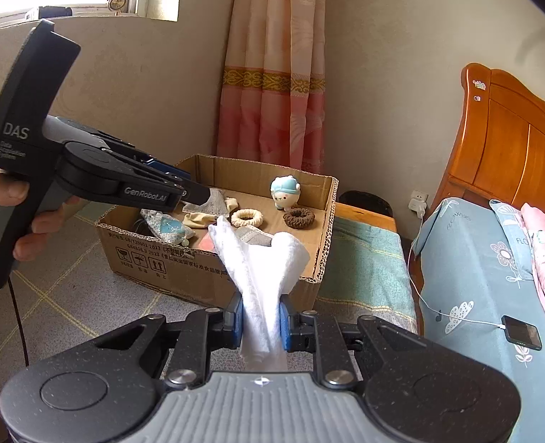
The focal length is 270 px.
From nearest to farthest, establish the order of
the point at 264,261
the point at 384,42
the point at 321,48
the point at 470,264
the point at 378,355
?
1. the point at 378,355
2. the point at 264,261
3. the point at 470,264
4. the point at 321,48
5. the point at 384,42

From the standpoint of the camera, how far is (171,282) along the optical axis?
268mm

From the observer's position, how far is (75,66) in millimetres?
301

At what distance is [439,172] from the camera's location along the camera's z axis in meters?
1.084

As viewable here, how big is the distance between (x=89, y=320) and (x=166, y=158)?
51.9cm

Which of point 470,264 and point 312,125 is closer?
point 470,264

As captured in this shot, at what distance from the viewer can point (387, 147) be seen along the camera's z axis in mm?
1120

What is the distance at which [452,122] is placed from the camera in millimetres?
945

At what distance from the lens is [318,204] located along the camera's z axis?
1.485 ft

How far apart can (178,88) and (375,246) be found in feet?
1.988

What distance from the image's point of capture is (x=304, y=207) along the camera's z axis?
45.4cm

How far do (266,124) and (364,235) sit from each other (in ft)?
1.833

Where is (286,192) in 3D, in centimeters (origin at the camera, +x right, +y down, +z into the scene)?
(2.2, -4.4, 40.5)

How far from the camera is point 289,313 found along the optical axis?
107 mm

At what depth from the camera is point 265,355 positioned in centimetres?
11.4

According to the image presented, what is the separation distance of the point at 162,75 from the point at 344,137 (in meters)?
0.862

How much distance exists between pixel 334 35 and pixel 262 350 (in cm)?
123.5

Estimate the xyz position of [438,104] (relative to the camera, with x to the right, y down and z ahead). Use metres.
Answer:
(0.740, -0.533, 0.935)

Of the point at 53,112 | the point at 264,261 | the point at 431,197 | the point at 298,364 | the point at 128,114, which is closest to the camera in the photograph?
the point at 264,261

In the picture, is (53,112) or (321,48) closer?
(53,112)

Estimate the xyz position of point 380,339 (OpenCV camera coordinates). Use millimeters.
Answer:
(34, 36, 73)

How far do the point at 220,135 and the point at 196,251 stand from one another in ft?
2.393

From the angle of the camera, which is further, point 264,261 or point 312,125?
point 312,125
